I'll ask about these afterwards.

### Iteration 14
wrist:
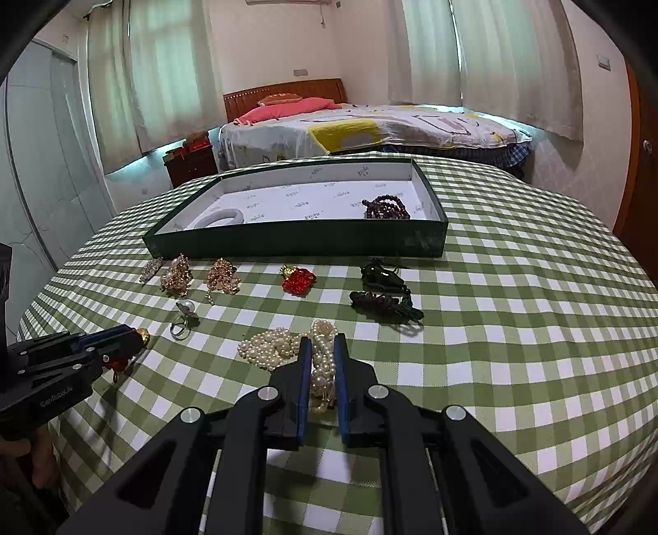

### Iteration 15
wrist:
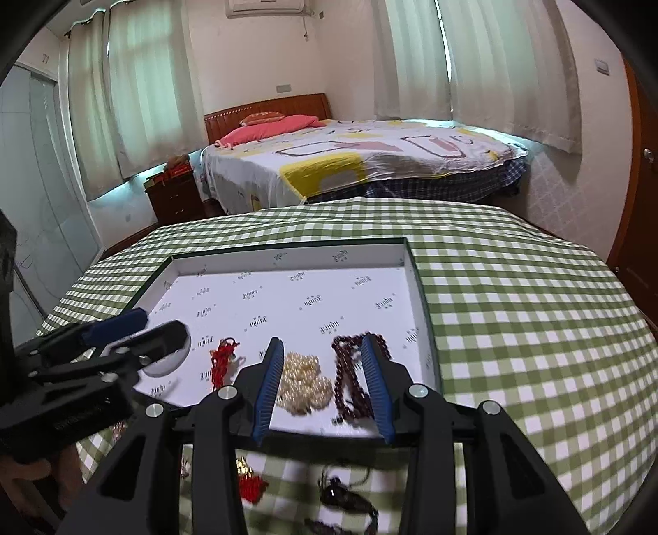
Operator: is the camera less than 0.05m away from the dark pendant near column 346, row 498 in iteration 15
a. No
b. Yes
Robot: a.
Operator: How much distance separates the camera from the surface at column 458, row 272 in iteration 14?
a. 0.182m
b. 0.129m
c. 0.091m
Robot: a.
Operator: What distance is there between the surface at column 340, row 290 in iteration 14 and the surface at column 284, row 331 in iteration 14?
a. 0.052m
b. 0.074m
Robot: a.
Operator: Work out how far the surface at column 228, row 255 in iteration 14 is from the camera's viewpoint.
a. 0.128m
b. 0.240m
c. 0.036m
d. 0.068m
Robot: b.
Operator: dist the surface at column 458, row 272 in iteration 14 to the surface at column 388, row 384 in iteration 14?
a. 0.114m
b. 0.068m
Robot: a.
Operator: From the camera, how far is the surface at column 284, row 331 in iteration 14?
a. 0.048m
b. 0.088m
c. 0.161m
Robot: c.
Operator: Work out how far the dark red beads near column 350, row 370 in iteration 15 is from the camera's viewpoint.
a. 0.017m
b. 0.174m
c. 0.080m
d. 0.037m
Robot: b.
